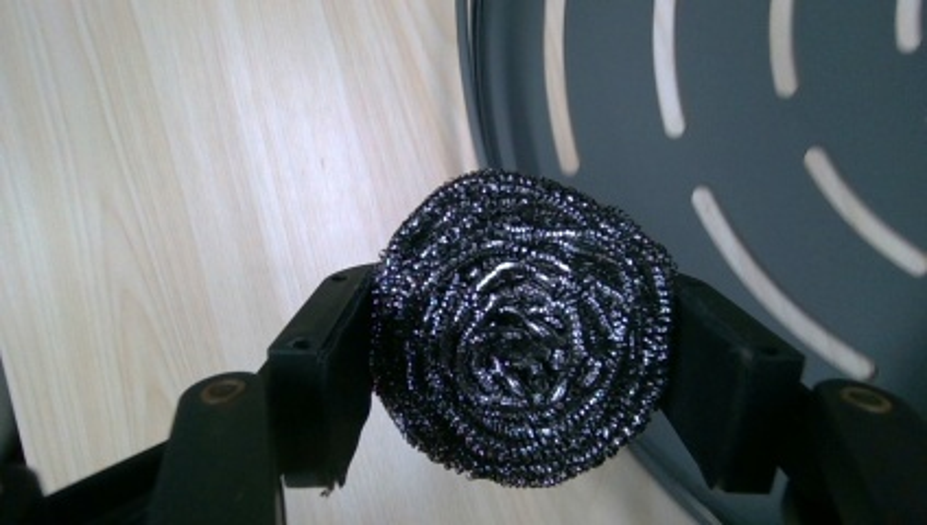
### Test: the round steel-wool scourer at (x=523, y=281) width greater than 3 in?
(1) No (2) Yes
(1) No

